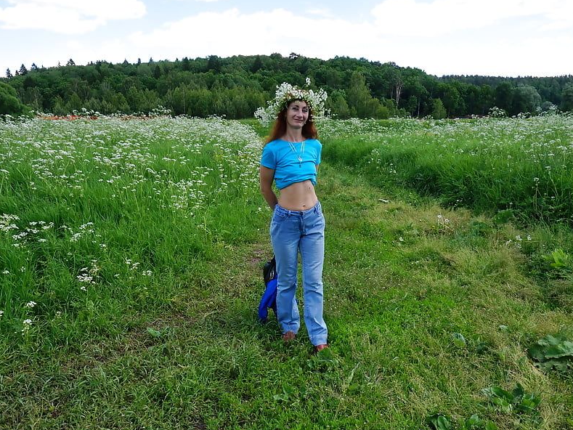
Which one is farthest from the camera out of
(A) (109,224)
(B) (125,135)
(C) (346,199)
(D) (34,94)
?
(D) (34,94)

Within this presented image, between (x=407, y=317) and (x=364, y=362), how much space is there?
34.7 inches

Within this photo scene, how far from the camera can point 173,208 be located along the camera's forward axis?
5911mm

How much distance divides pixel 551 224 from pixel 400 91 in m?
77.7

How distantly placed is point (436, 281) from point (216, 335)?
274cm

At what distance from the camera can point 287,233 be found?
3.30 metres

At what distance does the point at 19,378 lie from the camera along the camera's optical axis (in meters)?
2.86

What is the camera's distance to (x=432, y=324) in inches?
146

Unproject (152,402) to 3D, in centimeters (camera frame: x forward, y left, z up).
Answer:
(278, 102, -143)

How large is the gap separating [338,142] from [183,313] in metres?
11.7

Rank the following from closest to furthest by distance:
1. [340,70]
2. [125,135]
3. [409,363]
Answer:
[409,363]
[125,135]
[340,70]

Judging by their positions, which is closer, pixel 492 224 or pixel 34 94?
pixel 492 224

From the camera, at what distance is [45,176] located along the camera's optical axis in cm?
606

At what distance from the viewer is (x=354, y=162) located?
12.2m

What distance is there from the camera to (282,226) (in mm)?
3277

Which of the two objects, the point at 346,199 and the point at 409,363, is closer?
the point at 409,363

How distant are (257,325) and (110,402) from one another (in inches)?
58.1

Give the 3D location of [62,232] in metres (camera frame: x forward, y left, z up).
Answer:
(4.93, 3.07, -0.23)

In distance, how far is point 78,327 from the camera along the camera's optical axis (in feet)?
11.3

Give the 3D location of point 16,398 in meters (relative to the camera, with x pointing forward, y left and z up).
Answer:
(2.71, 2.03, -1.38)

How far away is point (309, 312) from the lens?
340 centimetres

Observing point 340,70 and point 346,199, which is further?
point 340,70

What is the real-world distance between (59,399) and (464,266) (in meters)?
4.59
